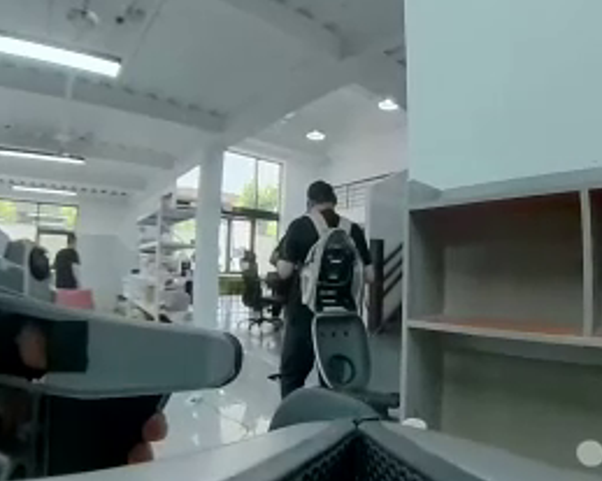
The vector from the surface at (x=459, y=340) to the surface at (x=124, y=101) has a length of 3.9m.
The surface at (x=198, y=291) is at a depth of 4.2m.
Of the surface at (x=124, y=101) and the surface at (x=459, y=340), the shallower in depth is the surface at (x=459, y=340).
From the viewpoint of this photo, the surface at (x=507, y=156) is 0.6m away.
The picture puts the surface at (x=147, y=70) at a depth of 3.1m.
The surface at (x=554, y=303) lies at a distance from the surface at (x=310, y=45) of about 2.5m.
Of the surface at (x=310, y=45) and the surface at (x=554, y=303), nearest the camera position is the surface at (x=554, y=303).
